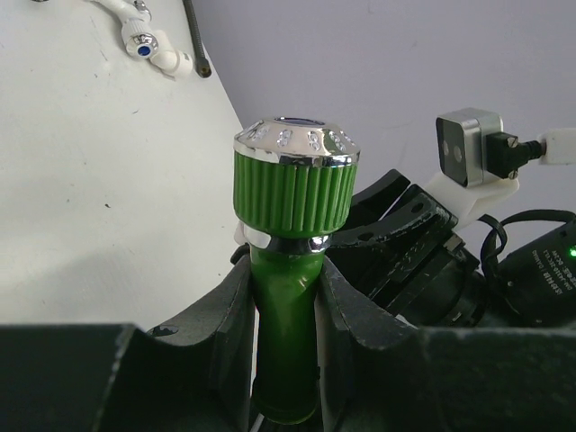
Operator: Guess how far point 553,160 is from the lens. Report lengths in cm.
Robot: Around 19.2 cm.
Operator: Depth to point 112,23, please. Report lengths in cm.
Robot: Around 42.1 cm.
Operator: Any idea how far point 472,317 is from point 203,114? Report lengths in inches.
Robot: Around 18.4 in.
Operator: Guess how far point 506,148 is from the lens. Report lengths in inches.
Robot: Around 7.5 in.
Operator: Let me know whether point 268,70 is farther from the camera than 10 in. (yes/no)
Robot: Yes.
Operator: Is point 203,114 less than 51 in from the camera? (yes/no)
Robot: Yes.
